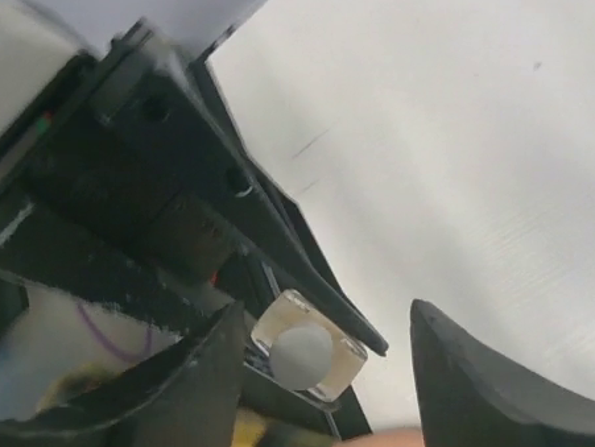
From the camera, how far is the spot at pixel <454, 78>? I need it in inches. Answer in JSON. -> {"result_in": 17.9}
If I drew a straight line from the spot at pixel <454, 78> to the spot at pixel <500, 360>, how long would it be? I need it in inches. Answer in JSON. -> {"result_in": 15.9}
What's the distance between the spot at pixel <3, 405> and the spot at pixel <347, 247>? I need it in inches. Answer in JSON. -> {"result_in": 21.2}
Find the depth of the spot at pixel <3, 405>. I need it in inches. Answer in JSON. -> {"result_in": 27.3}
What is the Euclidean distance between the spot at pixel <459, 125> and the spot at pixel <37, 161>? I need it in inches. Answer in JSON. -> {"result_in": 14.5}
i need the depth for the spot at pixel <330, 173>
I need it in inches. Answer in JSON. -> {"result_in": 19.8}
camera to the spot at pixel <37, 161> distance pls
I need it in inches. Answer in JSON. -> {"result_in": 5.7}
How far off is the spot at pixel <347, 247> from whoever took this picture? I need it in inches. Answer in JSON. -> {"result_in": 18.5}
